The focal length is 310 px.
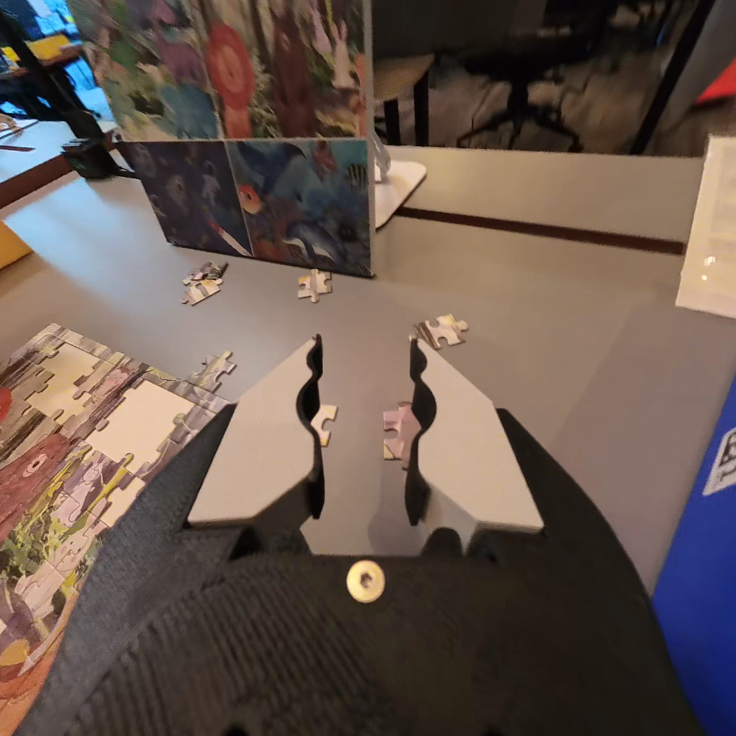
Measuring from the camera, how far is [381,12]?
21.5cm

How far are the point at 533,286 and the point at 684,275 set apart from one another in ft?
0.365

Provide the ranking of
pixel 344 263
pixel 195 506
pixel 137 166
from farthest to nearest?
pixel 137 166 → pixel 344 263 → pixel 195 506

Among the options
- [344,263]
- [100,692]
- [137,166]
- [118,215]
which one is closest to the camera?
[100,692]

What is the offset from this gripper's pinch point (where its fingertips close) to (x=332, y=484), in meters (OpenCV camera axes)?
(-0.023, 0.089, 0.045)

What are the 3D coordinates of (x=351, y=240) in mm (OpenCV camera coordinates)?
(-15, -120, 291)

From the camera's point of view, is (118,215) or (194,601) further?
(118,215)

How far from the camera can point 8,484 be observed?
23.5 centimetres

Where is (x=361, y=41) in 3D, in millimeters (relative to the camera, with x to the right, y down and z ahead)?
(-4, -214, 203)

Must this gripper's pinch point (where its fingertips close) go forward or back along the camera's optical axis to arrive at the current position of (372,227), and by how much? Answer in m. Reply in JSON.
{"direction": "forward", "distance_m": 0.127}

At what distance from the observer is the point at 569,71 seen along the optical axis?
2041 mm

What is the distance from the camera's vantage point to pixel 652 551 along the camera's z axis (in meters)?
0.153

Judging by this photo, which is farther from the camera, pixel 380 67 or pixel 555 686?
pixel 380 67

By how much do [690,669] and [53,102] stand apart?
6.667ft

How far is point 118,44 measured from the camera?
280 mm

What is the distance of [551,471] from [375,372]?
0.574 feet

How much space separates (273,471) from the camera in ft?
0.238

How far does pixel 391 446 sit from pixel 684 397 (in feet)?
0.610

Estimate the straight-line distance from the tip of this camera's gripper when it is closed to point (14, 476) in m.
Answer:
0.303

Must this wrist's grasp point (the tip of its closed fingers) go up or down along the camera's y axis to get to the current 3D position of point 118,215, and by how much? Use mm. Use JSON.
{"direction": "up", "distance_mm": 233}

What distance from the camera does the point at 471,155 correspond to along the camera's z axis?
0.422 meters

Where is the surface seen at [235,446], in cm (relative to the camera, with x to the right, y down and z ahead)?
(-3.4, 2.0, 7.9)

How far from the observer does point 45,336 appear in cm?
33.9

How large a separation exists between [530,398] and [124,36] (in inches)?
18.03

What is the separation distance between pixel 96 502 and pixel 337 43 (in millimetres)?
355

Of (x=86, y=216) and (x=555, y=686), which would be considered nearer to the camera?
(x=555, y=686)

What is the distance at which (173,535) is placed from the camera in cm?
6.0
